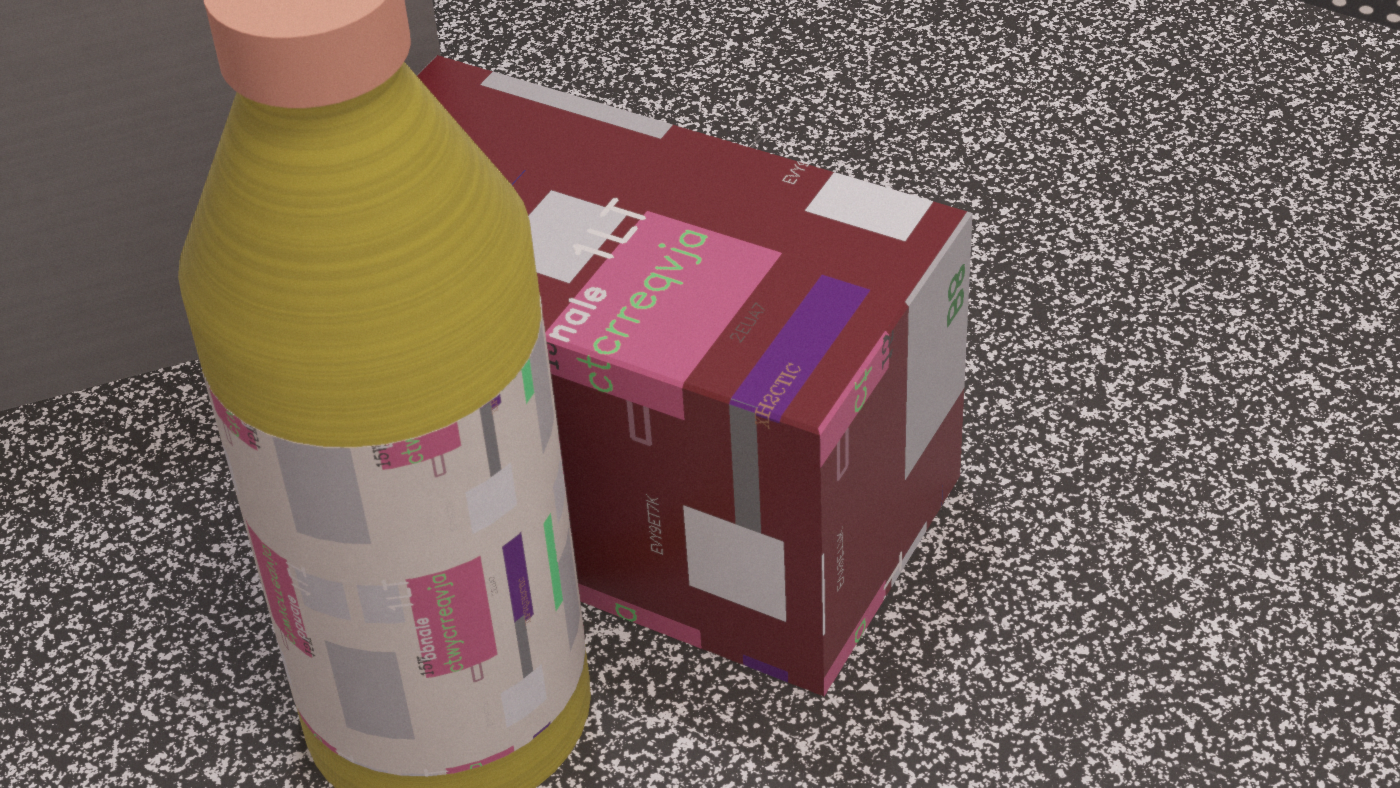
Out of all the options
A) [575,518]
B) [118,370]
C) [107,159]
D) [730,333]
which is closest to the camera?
[730,333]

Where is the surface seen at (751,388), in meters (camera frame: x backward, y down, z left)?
(-0.421, -0.001, -0.010)

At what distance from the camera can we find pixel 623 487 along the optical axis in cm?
45.3

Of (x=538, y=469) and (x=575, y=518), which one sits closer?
(x=538, y=469)

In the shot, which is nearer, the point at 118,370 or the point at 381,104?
the point at 381,104

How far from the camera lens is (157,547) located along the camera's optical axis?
19.93 inches

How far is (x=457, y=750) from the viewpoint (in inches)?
17.13

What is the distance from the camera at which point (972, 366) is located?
53.5cm

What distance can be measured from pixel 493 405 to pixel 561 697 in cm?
8.6

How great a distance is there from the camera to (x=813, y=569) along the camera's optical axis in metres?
0.440

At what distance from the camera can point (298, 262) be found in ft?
1.175

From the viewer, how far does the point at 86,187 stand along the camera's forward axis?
0.507 metres

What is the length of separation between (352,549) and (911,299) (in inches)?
4.69

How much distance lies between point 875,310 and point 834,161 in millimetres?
164

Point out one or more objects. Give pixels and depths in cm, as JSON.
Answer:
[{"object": "box", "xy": [732, 370], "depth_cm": 42.5}]

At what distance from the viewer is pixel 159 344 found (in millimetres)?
543

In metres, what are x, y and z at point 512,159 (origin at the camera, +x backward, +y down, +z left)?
(-0.474, -0.049, 0.039)

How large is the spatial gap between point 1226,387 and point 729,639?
139 millimetres
